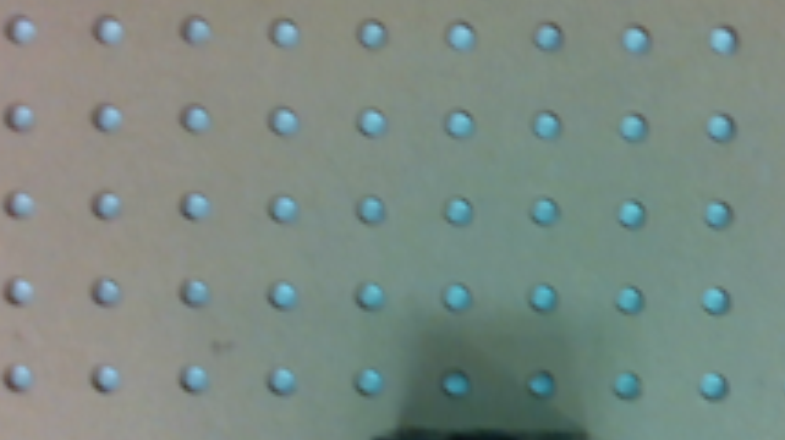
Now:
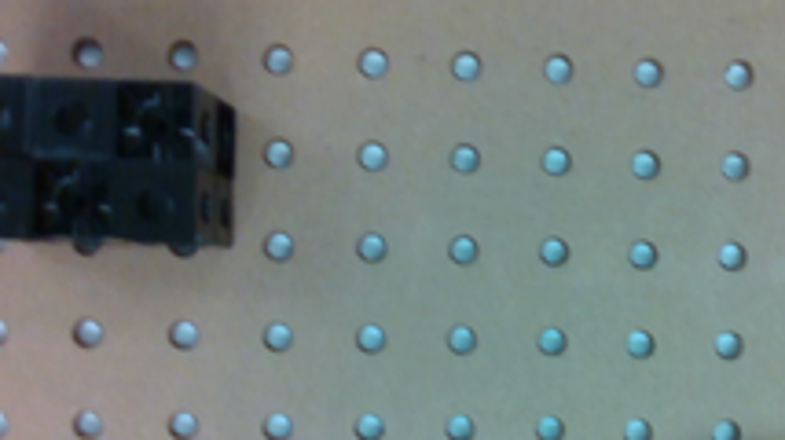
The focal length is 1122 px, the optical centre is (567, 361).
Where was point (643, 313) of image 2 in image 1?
out of view
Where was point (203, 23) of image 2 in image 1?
[558, 353]
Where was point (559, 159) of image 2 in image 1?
out of view
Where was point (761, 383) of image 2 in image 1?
out of view
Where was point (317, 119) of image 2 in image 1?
[660, 438]
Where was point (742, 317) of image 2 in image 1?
out of view
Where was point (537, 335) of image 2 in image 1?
out of view
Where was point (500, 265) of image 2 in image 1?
out of view
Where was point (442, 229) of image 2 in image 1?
out of view
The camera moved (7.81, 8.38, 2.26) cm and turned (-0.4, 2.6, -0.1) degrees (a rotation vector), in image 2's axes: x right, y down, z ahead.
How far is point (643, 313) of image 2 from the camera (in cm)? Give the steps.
Match in image 1: out of view, so can't triangulate
Depth by eye ≈ 30.5 cm
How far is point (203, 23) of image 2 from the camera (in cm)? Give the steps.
Match in image 1: (558, 353)
Lens distortion: small
With the camera's turn undone = (558, 353) rotated by (0.4, -2.6, 0.1) degrees = (507, 345)
Disparity in y = 345 - 23 = 322 px
Pixels from centre = 345 - 361 = -16 px
Depth = (focal length · move down - pixels from centre · move ahead) / disparity = (1122 · 8.38 - (-16) · 2.26) / 322 = (9402.36 - (-36.16)) / 322 = 9438.52 / 322 = 29.3 cm
